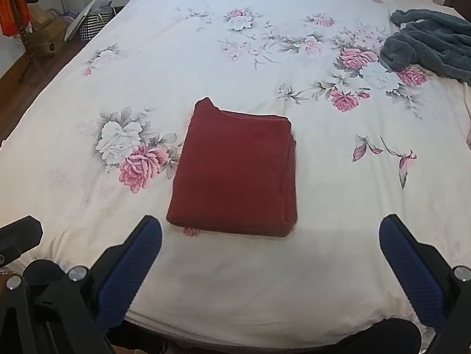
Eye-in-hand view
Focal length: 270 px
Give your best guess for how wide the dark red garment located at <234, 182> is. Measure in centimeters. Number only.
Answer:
26
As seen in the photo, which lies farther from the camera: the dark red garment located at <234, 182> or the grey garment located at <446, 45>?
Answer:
grey garment
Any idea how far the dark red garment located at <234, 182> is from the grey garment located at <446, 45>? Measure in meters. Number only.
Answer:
0.96
